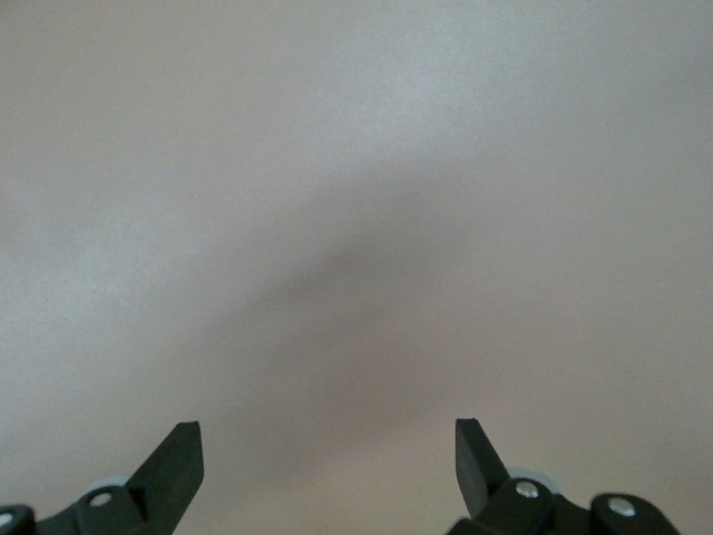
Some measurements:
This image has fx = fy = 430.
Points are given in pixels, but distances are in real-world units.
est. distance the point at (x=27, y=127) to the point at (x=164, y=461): 55.2 centimetres
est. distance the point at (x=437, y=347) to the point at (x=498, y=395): 10.8 centimetres
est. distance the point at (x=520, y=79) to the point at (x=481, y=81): 4.1 centimetres
